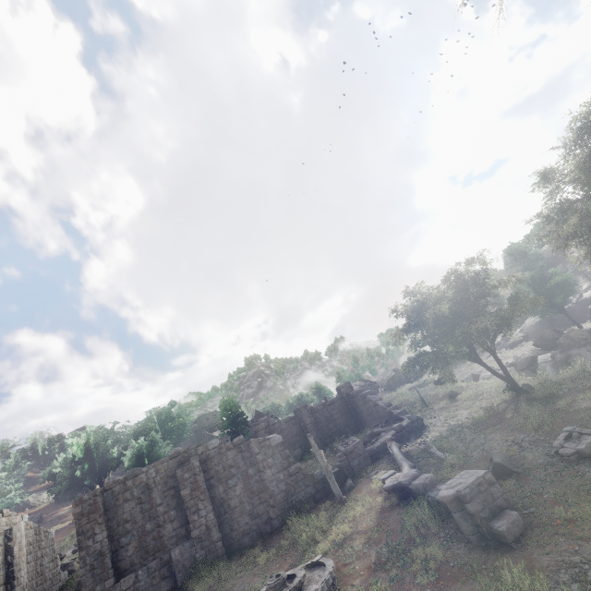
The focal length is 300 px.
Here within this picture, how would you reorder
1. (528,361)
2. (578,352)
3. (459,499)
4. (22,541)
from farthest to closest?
(528,361) > (578,352) > (22,541) > (459,499)

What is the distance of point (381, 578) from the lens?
9398mm

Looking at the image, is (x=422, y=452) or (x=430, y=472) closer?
(x=430, y=472)

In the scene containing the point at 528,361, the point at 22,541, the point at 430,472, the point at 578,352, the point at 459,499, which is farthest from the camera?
the point at 528,361

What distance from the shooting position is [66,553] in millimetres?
26781

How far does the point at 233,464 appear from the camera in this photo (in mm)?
17453

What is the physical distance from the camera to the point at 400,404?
102 feet

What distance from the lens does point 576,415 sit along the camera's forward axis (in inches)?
513

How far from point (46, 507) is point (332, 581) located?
8519 centimetres

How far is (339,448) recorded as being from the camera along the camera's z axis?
1906cm

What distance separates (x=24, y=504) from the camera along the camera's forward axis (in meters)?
65.1

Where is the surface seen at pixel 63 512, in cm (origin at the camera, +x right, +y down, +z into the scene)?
(-4421, 4140, 5625)

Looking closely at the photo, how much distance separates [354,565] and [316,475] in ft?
23.6

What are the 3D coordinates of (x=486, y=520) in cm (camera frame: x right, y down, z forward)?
(567, 669, 879)

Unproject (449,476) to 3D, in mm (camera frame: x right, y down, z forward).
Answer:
(6642, 7839, 12766)

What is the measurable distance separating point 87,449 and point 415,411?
5042cm

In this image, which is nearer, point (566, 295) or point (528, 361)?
point (528, 361)

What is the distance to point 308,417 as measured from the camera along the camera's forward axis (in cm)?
2773

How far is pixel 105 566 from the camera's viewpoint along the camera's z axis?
47.1 ft

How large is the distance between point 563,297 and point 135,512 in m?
69.8

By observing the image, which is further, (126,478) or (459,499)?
(126,478)

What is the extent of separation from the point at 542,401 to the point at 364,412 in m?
13.6

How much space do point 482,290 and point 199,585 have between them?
2279cm
